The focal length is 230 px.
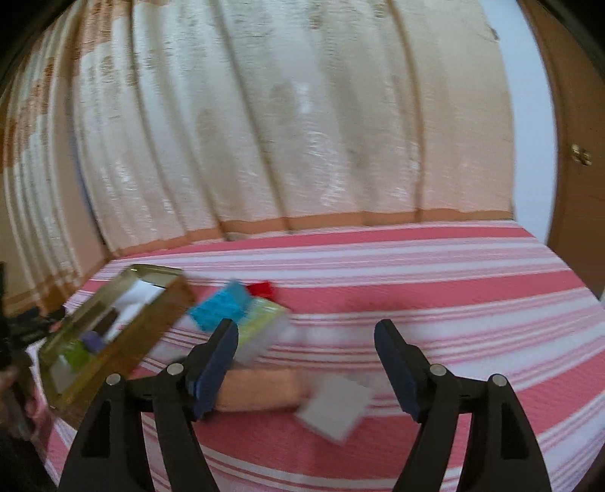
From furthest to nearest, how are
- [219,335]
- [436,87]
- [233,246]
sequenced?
[233,246] → [436,87] → [219,335]

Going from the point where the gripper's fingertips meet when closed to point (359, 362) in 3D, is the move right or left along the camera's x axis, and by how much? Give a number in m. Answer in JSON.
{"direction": "right", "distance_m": 0.048}

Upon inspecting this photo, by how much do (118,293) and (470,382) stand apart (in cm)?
50.8

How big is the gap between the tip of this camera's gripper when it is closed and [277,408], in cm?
9.6

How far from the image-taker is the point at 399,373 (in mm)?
76

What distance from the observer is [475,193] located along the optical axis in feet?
1.208

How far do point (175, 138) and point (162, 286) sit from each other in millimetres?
301

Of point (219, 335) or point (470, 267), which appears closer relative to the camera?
point (219, 335)

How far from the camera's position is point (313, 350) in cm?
21.5

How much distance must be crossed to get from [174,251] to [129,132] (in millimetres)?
325

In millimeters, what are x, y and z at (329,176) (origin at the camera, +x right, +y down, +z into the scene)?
(45, -155, 408)

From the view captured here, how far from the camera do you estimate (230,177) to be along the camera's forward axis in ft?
1.417

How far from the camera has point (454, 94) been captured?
0.263 m

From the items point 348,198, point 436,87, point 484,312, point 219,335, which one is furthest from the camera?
point 348,198

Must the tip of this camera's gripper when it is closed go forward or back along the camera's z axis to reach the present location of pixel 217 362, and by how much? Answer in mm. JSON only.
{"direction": "back", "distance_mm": 49}

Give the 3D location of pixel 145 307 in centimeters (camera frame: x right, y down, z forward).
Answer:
(-19.6, 5.7, 23.1)

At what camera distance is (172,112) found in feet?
1.186

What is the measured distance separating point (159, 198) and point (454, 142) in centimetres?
63.8

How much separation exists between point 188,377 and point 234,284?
18.5 centimetres

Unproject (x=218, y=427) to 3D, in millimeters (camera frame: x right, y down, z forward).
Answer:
(-74, 141, 150)

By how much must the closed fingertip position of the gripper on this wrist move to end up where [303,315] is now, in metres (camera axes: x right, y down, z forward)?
(-0.003, 0.026, 0.132)

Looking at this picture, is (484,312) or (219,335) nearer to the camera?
(219,335)

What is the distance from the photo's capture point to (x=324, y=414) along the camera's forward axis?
137 millimetres

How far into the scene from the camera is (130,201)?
479 mm

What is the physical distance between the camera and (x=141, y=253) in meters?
0.568

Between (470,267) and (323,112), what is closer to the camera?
(470,267)

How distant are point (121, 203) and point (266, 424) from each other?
2.134ft
